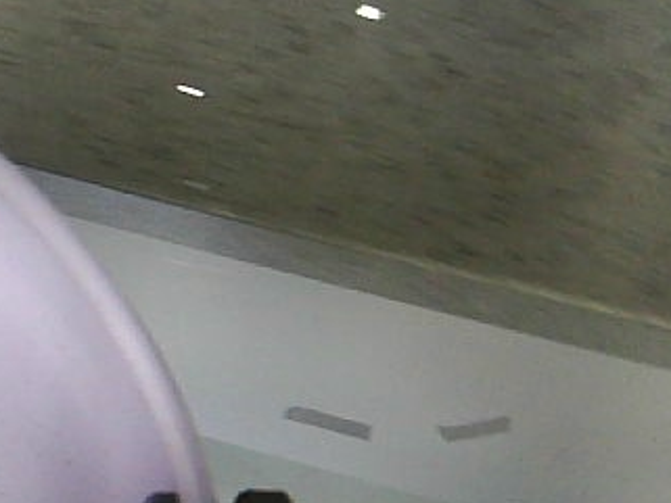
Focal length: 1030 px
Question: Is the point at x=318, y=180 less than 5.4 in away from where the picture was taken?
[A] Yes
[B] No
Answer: B

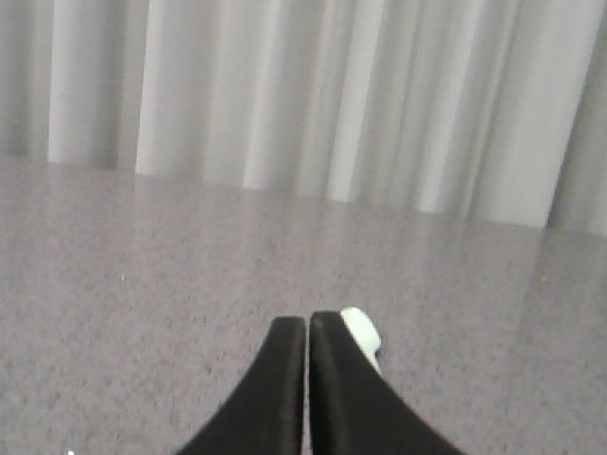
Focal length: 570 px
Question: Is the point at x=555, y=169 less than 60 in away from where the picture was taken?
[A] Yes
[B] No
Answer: A

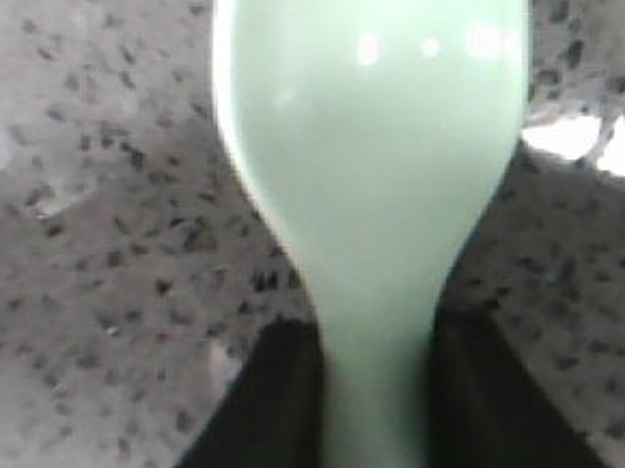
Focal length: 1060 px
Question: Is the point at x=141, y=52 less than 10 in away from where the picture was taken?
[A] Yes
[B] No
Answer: A

